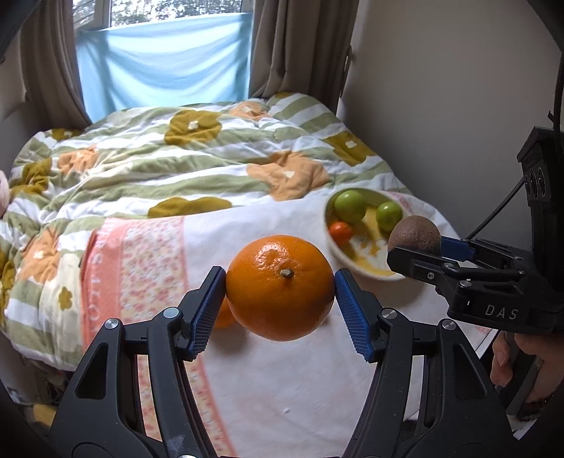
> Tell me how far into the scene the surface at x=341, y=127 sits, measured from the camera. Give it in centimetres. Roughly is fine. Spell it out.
ninety-nine centimetres
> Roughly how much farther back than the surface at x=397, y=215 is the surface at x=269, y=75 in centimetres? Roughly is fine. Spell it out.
seventy centimetres
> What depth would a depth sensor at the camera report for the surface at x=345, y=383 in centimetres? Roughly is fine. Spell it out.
twenty centimetres
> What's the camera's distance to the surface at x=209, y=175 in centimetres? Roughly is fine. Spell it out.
sixty-six centimetres
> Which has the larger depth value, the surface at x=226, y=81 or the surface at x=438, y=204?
the surface at x=226, y=81
